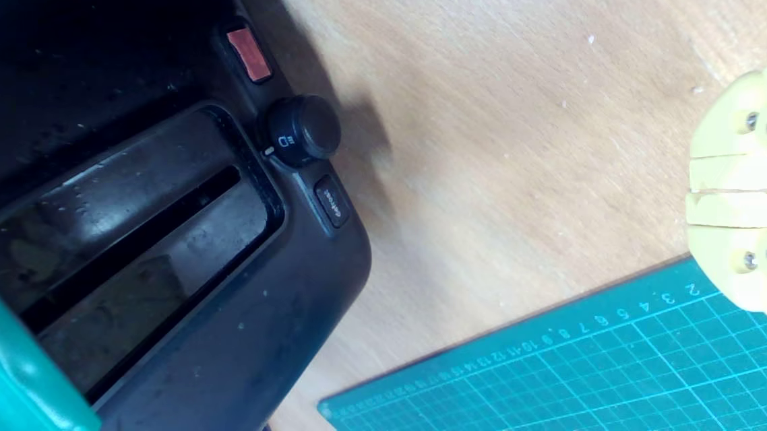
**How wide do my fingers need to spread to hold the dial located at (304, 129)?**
3.6 cm.

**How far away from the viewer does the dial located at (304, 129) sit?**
24.7 cm.

